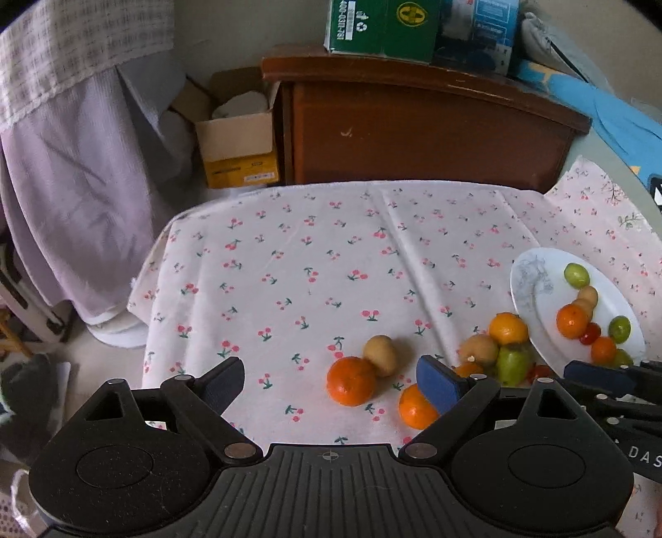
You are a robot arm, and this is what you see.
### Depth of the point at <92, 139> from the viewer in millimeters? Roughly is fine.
298 mm.

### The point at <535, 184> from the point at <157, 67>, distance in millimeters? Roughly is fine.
649 mm.

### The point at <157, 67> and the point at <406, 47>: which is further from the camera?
The point at <157, 67>.

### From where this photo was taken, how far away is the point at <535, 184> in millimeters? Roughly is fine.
419 mm.

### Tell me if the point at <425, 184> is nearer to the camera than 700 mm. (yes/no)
Yes.

